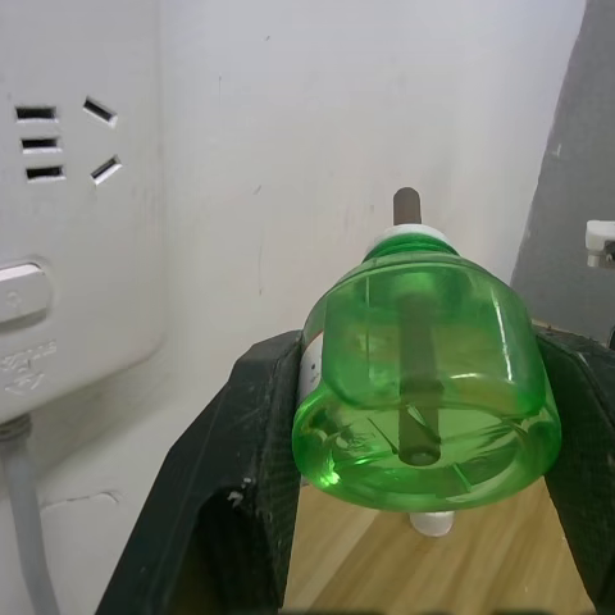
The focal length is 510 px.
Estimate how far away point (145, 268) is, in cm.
15.2
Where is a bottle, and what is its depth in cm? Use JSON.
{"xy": [449, 397], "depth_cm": 6.9}
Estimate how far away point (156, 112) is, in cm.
13.9
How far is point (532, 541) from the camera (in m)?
0.304
